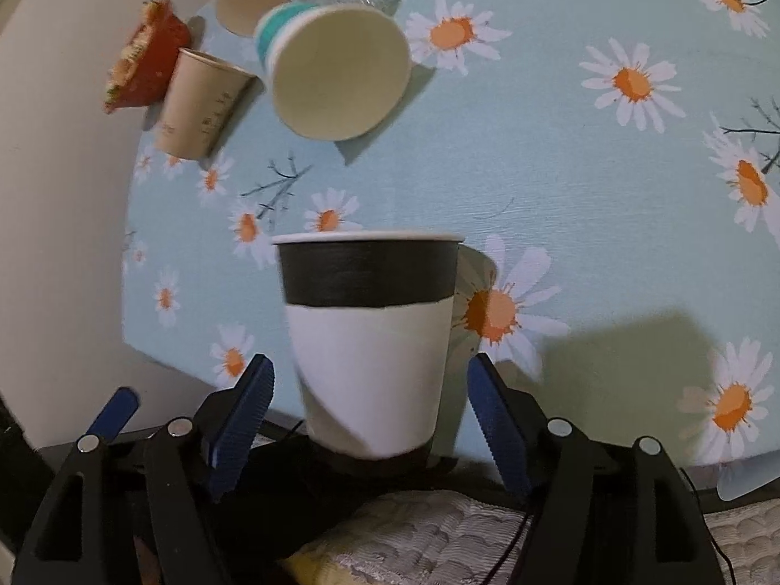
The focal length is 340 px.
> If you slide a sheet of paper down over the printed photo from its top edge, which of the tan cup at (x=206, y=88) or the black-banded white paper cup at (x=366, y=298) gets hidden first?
The tan cup.
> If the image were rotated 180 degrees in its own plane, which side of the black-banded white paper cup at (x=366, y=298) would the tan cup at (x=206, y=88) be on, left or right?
Right.
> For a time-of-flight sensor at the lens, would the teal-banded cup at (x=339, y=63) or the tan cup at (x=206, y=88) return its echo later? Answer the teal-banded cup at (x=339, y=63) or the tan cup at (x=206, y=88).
The tan cup.
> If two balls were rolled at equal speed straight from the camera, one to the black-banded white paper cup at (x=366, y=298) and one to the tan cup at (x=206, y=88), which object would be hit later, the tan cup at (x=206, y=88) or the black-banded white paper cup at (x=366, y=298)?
The tan cup.
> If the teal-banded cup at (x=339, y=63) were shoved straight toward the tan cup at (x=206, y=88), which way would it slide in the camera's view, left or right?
Left.
